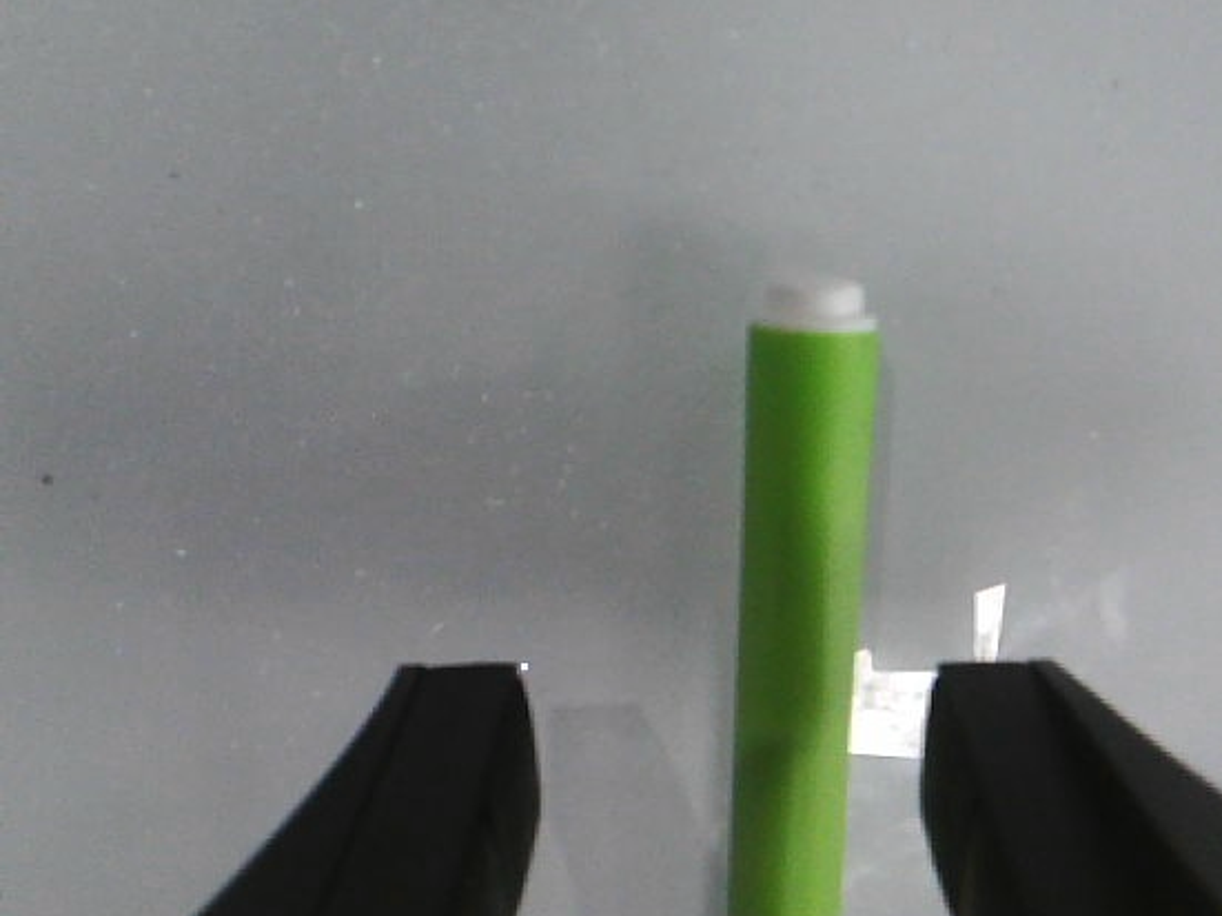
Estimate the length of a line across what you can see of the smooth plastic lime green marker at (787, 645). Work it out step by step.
Real size ≈ 1.5 cm
Edge pixels: (740, 644), (855, 648)
Size in pixels = sqrt((855 - 740)^2 + (648 - 644)^2) = 115 px
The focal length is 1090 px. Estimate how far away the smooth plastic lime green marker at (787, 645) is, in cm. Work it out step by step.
Distance from the camera = focal length * real size / size in pixels = 1090 * 1.5 / 115 = 14.2 cm
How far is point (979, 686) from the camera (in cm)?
10.8
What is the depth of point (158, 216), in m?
0.142
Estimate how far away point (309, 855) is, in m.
0.083
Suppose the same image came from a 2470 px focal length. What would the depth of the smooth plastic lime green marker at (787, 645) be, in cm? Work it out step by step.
Distance from the camera = focal length * real size / size in pixels = 2470 * 1.5 / 115 = 32.2 cm
